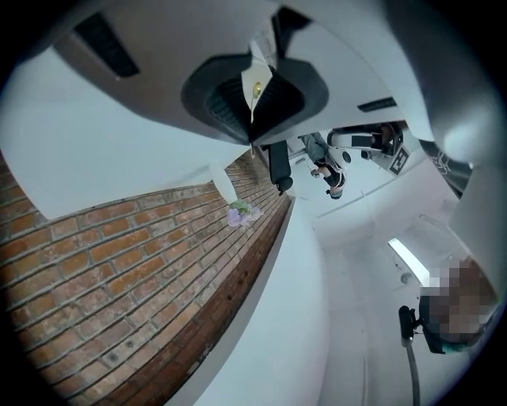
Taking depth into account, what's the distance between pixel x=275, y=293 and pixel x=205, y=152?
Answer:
~822 mm
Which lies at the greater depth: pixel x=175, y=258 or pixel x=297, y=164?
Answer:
pixel x=297, y=164
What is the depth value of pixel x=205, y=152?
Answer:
~432 mm
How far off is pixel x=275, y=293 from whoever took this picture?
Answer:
~603 mm
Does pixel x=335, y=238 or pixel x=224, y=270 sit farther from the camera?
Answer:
pixel x=335, y=238
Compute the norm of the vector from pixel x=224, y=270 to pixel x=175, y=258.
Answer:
~275 mm
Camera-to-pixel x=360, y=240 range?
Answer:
~2332 mm
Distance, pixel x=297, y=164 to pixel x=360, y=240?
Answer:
~2547 mm
